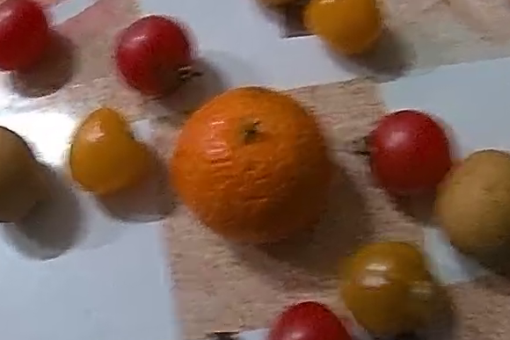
Query: Can you tell me whether the orange at (253, 167) or the smooth red tomato at (18, 28) is smaller in real life?
A. the smooth red tomato
B. the orange
Result: A
Query: Measured against the orange at (253, 167), does the smooth red tomato at (18, 28) sit left or right in the frame?
A. left
B. right
Result: A
Query: Looking from the orange at (253, 167) in the image, is the smooth red tomato at (18, 28) up or down?
A. down
B. up
Result: B
